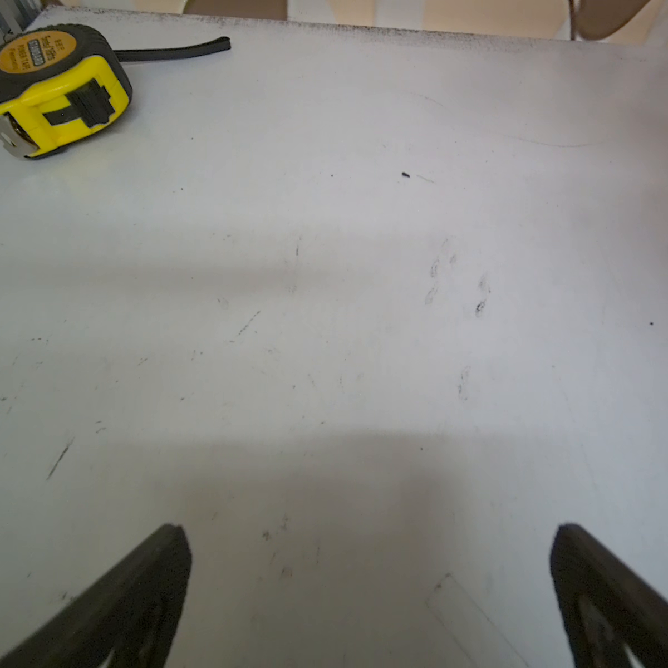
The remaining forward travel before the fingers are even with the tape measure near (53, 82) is 17cm.
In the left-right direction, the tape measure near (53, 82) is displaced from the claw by 17cm left.
